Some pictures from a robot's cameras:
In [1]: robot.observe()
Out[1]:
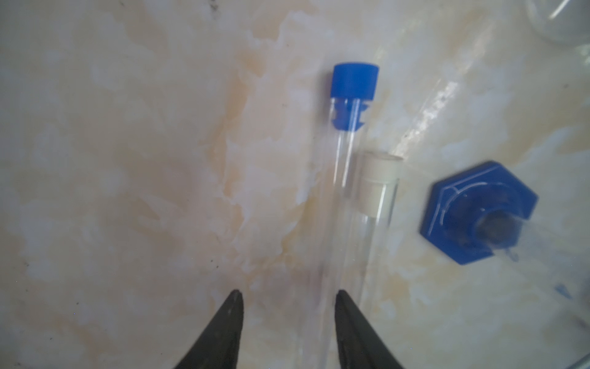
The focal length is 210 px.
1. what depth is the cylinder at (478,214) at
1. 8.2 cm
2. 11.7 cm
1
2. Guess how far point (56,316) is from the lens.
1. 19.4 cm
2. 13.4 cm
2
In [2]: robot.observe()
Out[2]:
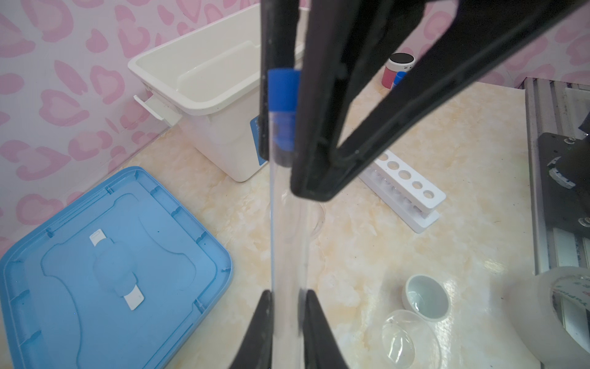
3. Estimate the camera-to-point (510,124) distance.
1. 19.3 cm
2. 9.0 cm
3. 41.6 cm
3
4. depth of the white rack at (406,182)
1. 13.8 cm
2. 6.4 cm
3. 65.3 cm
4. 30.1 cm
4
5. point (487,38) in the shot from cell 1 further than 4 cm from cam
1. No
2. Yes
2
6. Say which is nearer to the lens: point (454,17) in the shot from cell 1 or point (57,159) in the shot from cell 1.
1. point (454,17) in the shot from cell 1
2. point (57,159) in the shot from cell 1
1
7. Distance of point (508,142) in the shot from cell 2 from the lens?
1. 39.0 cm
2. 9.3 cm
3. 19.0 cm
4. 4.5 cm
1
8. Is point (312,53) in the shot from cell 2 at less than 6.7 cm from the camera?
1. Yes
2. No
1
